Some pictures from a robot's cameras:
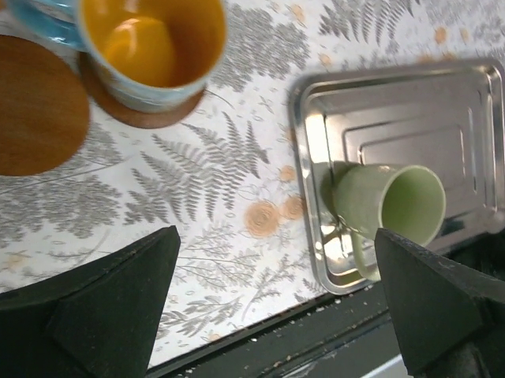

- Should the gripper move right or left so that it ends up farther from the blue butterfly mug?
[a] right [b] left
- a
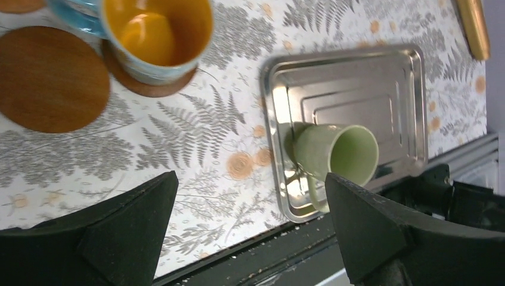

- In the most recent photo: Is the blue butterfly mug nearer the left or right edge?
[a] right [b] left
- b
